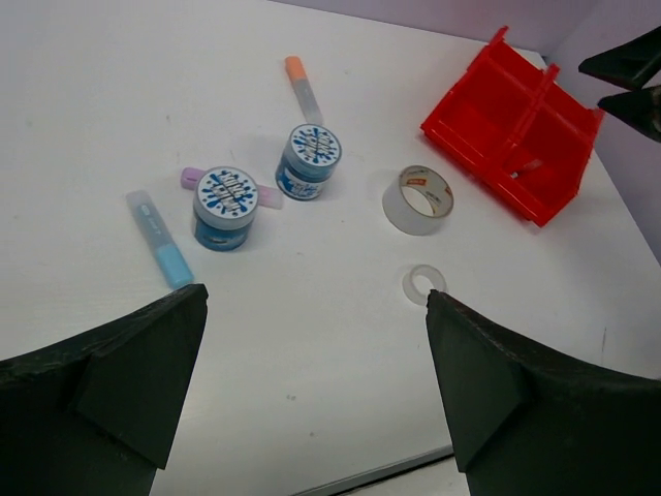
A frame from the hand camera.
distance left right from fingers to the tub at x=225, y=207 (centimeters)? 9.7 cm left or so.
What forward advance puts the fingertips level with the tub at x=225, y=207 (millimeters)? 199 mm more.
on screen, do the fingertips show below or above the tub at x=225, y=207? The fingertips appear below the tub at x=225, y=207 in the camera image.
